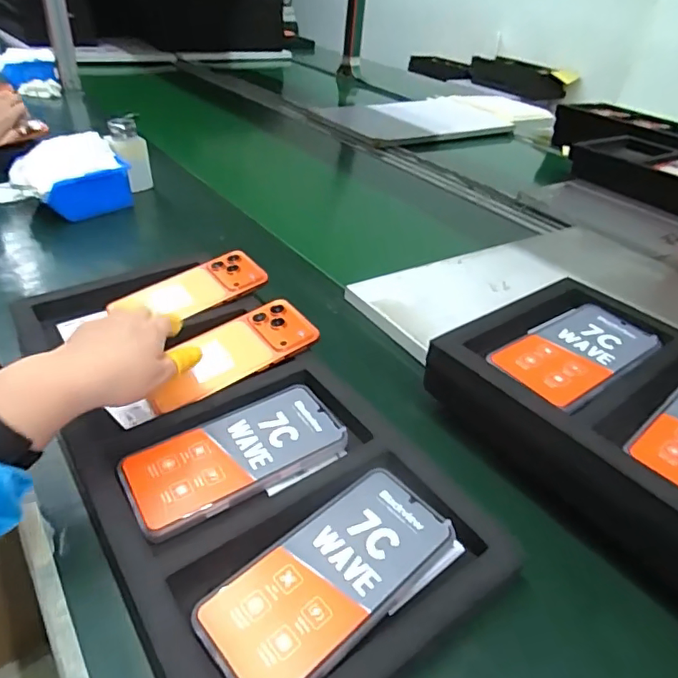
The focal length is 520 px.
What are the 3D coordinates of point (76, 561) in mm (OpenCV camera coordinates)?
(-187, 158, 367)

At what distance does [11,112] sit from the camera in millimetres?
857

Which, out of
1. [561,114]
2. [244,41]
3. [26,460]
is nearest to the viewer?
[26,460]

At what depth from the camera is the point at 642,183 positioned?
971 millimetres

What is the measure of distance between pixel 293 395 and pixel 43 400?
194mm

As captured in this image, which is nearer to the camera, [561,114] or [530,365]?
[530,365]

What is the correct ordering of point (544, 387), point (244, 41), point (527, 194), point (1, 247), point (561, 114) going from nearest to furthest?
point (544, 387) → point (1, 247) → point (527, 194) → point (561, 114) → point (244, 41)

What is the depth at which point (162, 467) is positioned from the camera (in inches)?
15.25

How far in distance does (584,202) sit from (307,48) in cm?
182.1

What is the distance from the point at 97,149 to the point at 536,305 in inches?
26.26

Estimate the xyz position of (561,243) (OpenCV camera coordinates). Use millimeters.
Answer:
(339, -145, 787)

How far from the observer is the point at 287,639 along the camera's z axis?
0.296m

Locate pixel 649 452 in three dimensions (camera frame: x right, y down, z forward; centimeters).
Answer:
(21.4, 7.8, 35.8)

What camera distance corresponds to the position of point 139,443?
0.404 m

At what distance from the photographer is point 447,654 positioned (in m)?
0.321

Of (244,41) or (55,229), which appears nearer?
(55,229)

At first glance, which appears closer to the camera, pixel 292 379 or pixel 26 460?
pixel 26 460

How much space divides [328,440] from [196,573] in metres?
0.141

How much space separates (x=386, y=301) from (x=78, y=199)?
1.526 ft

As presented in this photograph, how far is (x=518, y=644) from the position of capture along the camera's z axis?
1.058 ft

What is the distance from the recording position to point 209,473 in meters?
0.387

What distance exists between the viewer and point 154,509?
360 millimetres

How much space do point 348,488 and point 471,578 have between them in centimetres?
10.2
